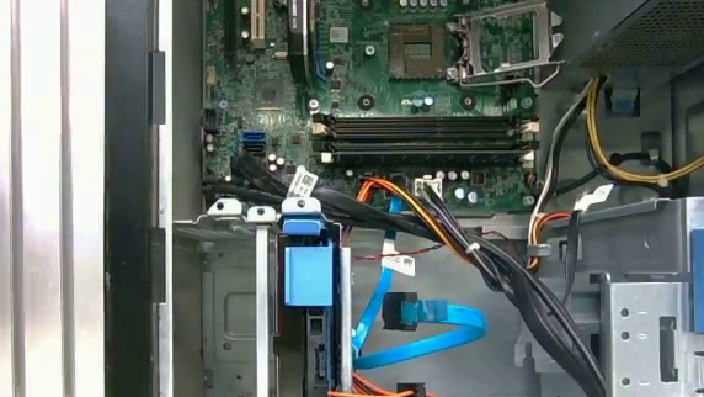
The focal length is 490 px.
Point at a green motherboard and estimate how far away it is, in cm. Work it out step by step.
Location: (382, 46)
Endpoints: (206, 85), (531, 85)
Span in the image = 531 − 206 = 325 px
Real span ≈ 24.1 cm
Distance = focal length × real span / span in the image = 490 × 24.1 / 325 = 36.3 cm
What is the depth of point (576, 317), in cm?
36.5
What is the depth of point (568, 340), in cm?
26.0
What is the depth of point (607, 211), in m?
0.264
